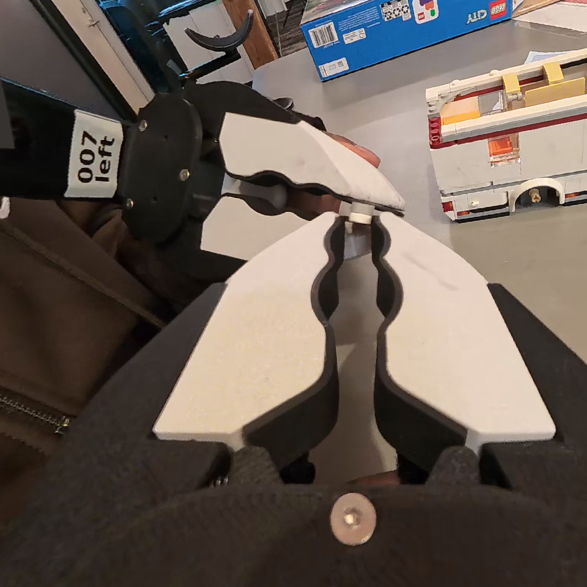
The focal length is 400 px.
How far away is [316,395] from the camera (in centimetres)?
7.3

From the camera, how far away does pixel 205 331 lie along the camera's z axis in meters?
0.088

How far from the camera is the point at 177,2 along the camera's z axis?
14.103 feet

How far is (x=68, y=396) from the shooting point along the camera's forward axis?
222 millimetres

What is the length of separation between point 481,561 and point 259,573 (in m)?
0.025

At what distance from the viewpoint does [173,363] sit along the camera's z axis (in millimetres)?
83

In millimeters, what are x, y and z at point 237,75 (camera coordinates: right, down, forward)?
(-460, -1911, 3372)

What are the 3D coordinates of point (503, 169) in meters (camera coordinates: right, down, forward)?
(0.123, -0.073, 0.207)

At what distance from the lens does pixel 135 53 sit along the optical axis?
4.157 metres

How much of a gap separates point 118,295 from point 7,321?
0.182ft

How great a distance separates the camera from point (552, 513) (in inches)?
1.95

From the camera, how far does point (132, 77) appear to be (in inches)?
149.76

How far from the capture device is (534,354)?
7.2 centimetres

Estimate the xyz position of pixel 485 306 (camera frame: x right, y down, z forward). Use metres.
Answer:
(0.043, 0.003, 0.083)

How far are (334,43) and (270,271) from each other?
500 mm

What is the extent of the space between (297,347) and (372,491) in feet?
0.104
